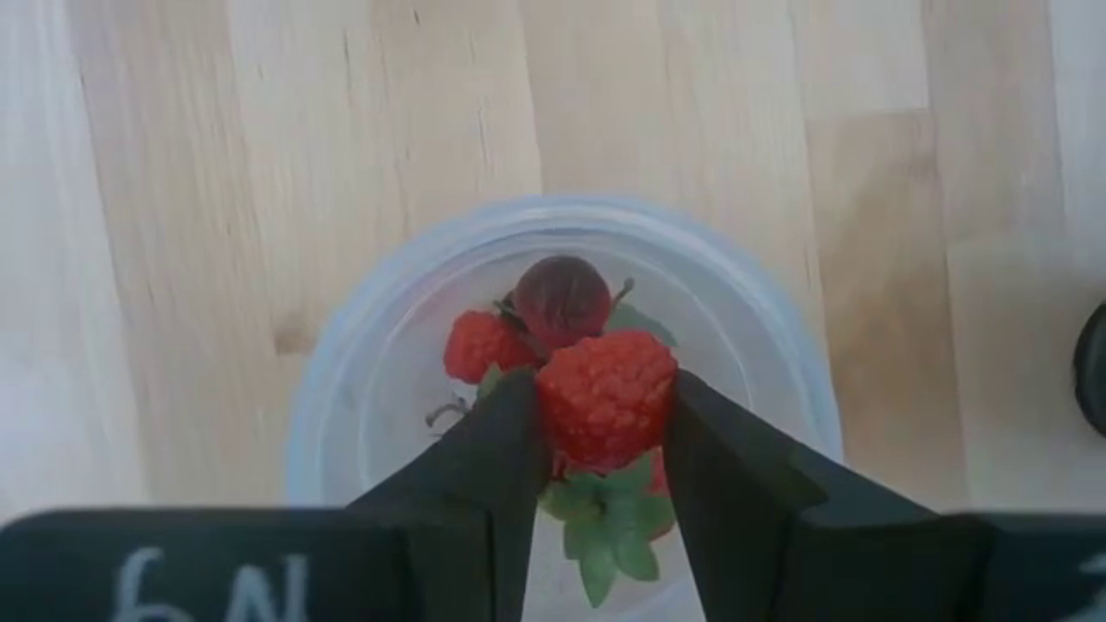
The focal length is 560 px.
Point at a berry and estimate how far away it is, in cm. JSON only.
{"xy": [562, 294], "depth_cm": 14.5}
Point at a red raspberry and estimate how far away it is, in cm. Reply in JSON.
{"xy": [486, 342], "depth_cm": 15.3}
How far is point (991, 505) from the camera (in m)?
0.20
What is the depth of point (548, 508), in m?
0.15
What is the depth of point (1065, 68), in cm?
19.9
